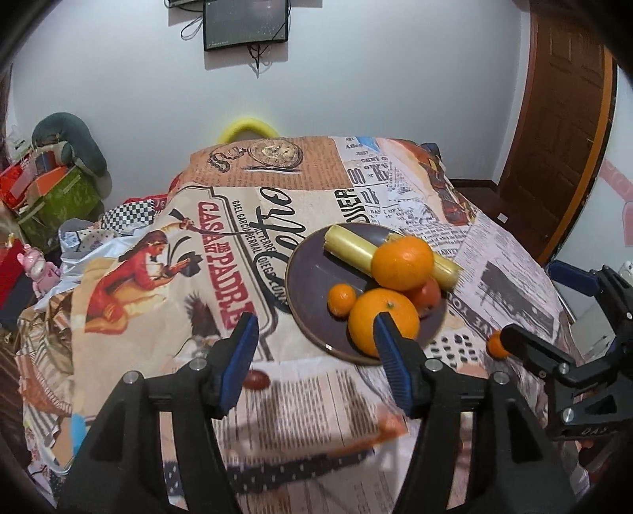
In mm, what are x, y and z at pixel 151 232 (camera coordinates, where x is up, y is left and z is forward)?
(32, 241, 294)

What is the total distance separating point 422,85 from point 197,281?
158.9cm

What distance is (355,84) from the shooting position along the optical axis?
42.59 inches

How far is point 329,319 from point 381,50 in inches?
55.70

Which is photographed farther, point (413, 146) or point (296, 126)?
point (296, 126)

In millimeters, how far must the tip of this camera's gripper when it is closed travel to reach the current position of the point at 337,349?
103

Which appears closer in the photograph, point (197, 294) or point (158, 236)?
point (197, 294)

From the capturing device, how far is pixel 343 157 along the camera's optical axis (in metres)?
0.55

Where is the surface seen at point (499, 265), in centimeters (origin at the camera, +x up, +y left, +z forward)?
(-1.8, -30.5, 32.4)

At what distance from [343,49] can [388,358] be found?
1.39 metres

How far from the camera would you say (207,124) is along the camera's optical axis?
1043 millimetres

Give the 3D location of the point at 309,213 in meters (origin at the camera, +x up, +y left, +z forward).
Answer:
(0.071, 0.013, 0.413)

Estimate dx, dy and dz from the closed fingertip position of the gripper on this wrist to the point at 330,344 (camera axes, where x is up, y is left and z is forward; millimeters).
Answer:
(-50, -13, 89)

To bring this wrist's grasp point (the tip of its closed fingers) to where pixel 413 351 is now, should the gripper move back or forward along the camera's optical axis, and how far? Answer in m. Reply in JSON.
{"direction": "back", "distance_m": 0.051}

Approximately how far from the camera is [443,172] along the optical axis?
1.940 feet

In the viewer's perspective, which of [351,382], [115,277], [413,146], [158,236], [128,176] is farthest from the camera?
[128,176]

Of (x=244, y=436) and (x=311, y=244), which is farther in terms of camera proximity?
(x=311, y=244)

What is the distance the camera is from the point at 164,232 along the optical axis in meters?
0.30

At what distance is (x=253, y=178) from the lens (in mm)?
453

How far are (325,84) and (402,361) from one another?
1.35 meters

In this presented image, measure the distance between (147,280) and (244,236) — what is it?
15.8 centimetres

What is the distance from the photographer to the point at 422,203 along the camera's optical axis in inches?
16.80

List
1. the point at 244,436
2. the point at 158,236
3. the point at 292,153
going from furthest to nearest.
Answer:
the point at 292,153 → the point at 158,236 → the point at 244,436

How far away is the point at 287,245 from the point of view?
1.102 feet

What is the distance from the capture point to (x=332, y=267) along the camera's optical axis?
0.980ft

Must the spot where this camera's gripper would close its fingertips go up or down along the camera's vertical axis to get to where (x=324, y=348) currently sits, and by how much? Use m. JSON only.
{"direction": "down", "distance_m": 0.058}

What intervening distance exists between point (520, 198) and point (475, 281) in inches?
78.73
